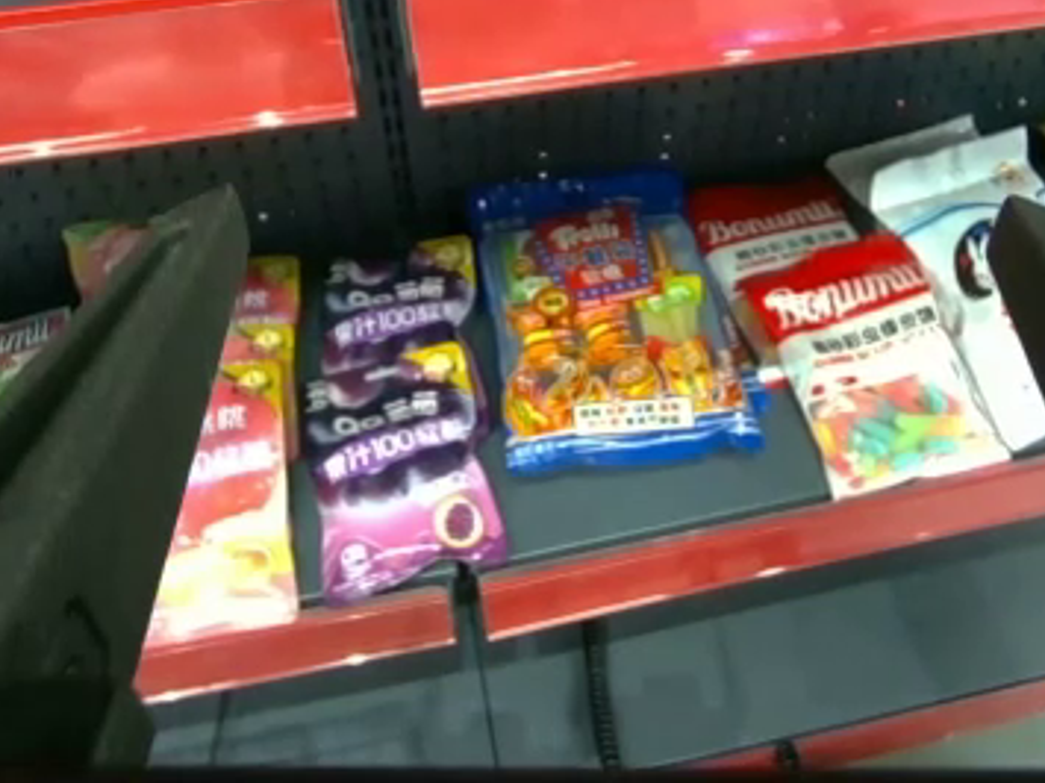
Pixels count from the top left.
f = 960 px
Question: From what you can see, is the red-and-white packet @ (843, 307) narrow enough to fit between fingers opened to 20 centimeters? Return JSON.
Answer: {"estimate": true}

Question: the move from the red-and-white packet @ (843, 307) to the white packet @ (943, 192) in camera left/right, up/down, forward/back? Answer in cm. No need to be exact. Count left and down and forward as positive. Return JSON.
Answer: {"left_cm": -9, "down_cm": -8, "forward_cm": 6}

